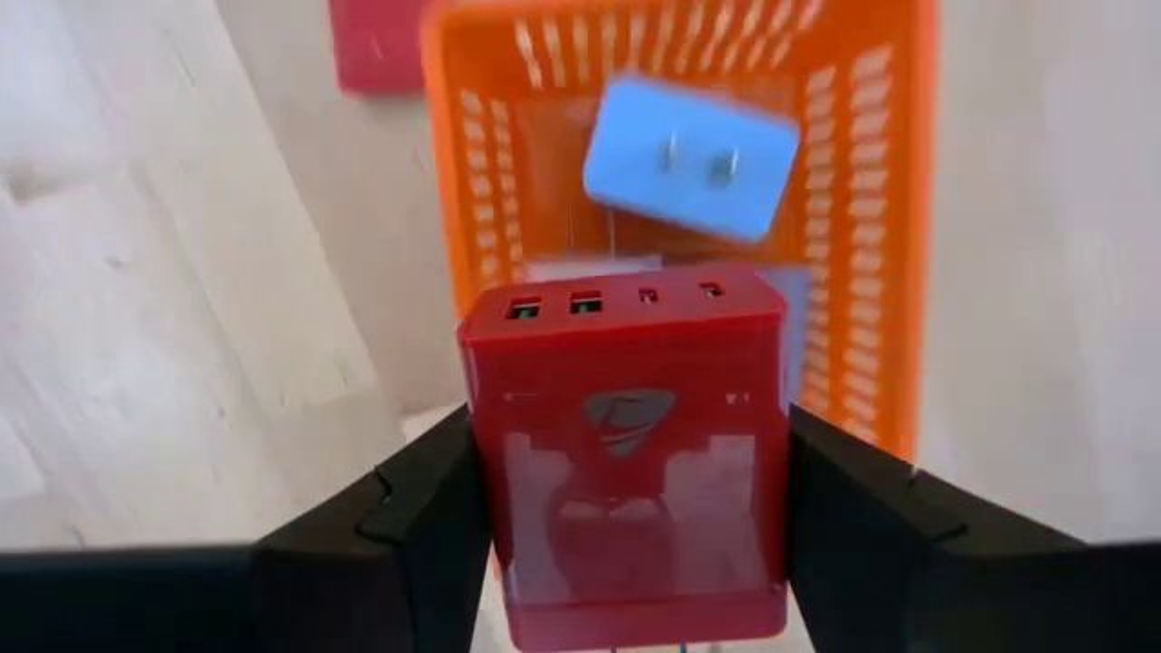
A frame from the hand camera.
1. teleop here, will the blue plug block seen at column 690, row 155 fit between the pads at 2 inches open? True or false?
True.
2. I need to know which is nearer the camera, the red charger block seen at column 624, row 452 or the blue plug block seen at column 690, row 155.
The red charger block.
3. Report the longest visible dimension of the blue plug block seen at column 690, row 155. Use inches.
1.8 inches.
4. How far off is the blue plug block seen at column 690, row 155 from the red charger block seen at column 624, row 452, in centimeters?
7.8 centimeters.
